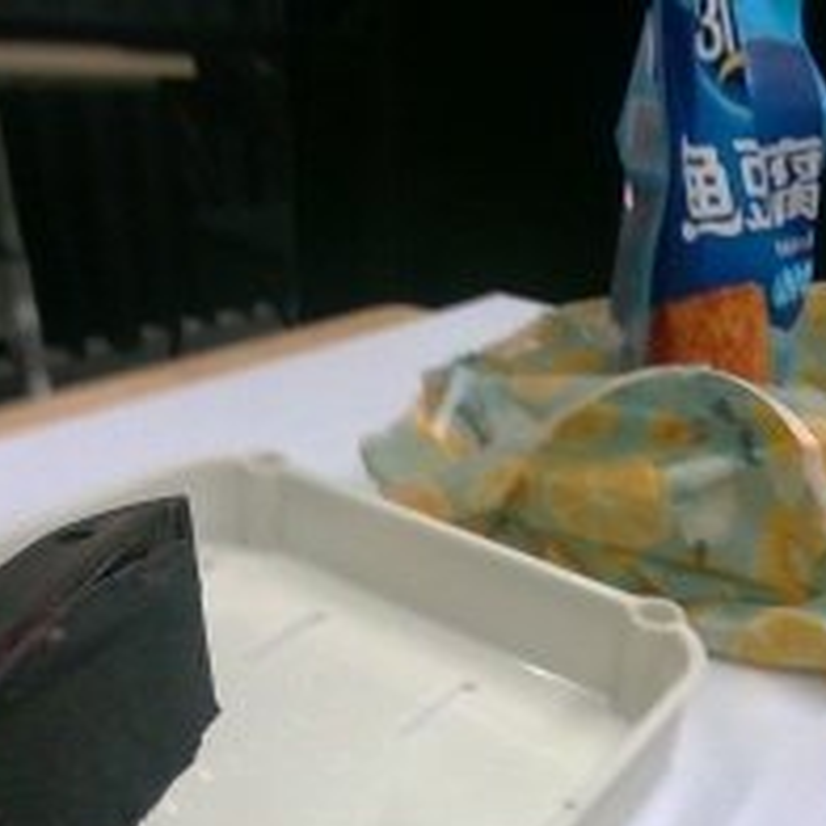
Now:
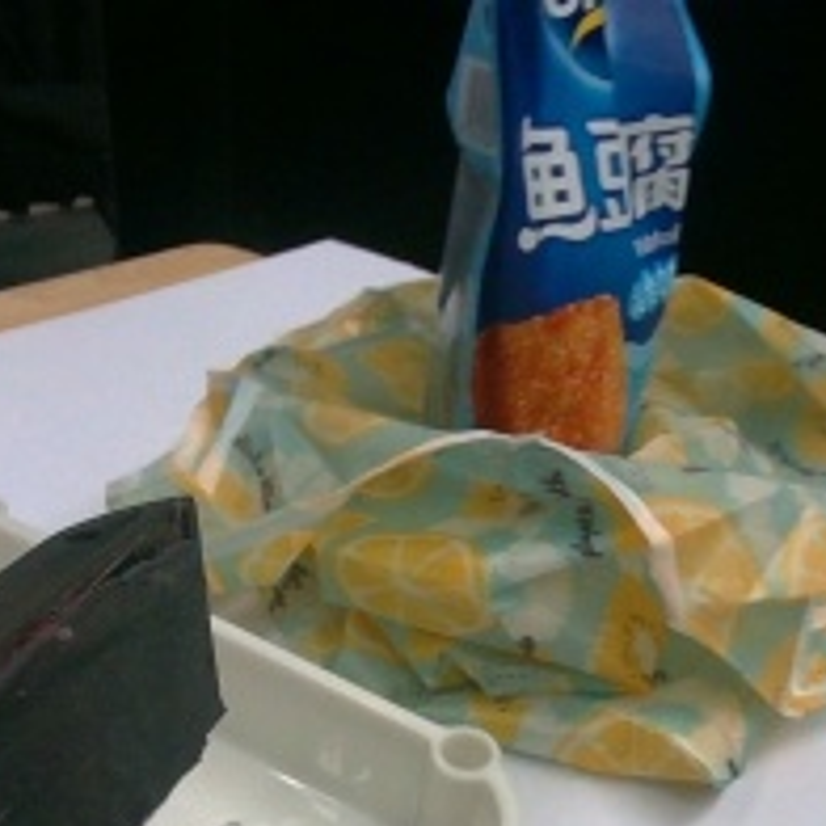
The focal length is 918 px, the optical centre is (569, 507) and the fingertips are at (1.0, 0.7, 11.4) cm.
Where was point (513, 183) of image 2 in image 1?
[677, 185]
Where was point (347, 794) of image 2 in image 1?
[556, 666]
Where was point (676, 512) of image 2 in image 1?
[822, 425]
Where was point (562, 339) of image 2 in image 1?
[719, 317]
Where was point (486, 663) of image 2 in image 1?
[665, 573]
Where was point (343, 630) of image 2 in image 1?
[546, 553]
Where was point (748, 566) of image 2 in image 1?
out of view
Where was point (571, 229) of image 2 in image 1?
[722, 227]
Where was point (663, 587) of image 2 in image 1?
[814, 488]
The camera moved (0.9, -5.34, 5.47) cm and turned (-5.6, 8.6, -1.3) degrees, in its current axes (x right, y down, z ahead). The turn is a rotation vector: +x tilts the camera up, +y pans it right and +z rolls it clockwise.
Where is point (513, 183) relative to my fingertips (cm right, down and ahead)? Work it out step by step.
Same point in image 1: (677, 185)
Lens distortion: small
Corrected for the turn = (677, 185) rotated by (5.6, -8.6, 1.3) degrees = (549, 84)
Shift in y = 84 - 183 = -99 px
Pixels from centre = 84 - 507 = -423 px
Depth = (focal length * move down - pixels from centre * move ahead) / shift = (918 * (-5.34) - (-423) * 5.47) / (-99) = (-4902.12 - (-2313.81)) / (-99) = -2588.31 / (-99) = 26.1 cm
Right of the camera = (x - centre x) * depth / focal length = (513 - 569) * 26.1 / 918 = -1.6 cm
Down from the camera = (y - centre y) * depth / focal length = (183 - 507) * 26.1 / 918 = -9.2 cm
Offset = (right, down, depth) - fingertips = (-1.6, -9.2, 26.1) - (1.0, 0.7, 11.4) = (-2.6, -9.9, 14.7) cm
If I closed now, would that point be between the fingertips? no
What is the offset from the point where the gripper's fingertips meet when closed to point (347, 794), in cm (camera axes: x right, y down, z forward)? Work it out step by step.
Same point in image 1: (556, 666)
Lens distortion: small
Corrected for the turn = (556, 666) rotated by (5.6, -8.6, 1.3) degrees = (415, 574)
Shift in y = 574 - 794 = -220 px
Pixels from centre = 574 - 507 = 67 px
Depth = (focal length * move down - pixels from centre * move ahead) / shift = (918 * (-5.34) - 67 * 5.47) / (-220) = (-4902.12 - 366.49) / (-220) = -5268.61 / (-220) = 23.9 cm
Right of the camera = (x - centre x) * depth / focal length = (347 - 569) * 23.9 / 918 = -5.8 cm
Down from the camera = (y - centre y) * depth / focal length = (794 - 507) * 23.9 / 918 = 7.5 cm
Offset = (right, down, depth) - fingertips = (-5.8, 7.5, 23.9) - (1.0, 0.7, 11.4) = (-6.8, 6.8, 12.5) cm
If I closed now, would that point be between the fingertips? no
